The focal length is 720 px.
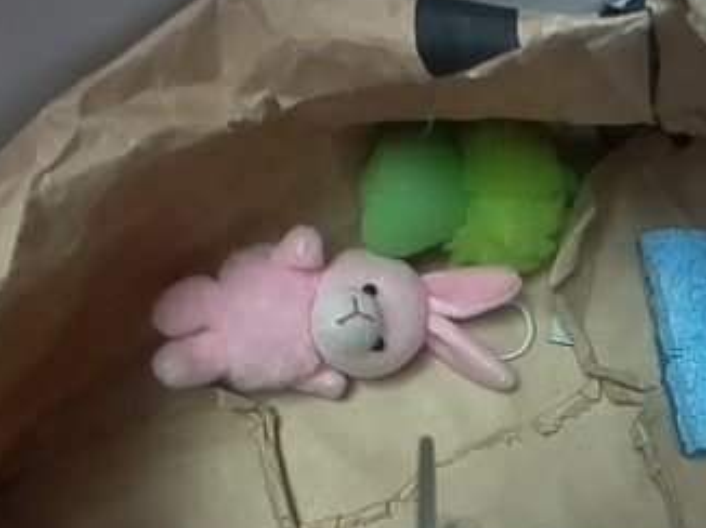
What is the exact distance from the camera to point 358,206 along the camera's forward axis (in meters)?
0.22

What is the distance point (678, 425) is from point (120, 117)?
0.17m

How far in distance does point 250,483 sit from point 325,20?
13.9 centimetres

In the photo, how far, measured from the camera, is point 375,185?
210 mm

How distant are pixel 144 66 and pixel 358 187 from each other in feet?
0.26

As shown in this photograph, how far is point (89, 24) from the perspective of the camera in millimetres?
161

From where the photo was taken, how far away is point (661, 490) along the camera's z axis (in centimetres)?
20.7

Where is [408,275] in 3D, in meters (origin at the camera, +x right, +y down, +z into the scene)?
(0.016, 0.003, 0.214)

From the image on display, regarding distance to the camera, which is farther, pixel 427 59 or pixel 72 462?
pixel 72 462

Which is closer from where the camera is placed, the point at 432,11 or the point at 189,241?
the point at 432,11

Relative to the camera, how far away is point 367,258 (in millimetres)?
212

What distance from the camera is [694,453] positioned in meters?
0.20

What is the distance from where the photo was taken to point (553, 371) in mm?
222

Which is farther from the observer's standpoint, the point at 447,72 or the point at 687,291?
the point at 687,291

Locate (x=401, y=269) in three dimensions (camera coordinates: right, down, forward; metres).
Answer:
(0.014, 0.001, 0.214)

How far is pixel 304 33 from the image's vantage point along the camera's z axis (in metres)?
0.15

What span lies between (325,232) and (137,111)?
76mm

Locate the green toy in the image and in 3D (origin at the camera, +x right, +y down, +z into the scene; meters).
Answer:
(468, 191), at (0.033, -0.021, 0.209)

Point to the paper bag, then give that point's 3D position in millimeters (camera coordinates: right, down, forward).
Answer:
(68, 217), at (-57, -10, 148)
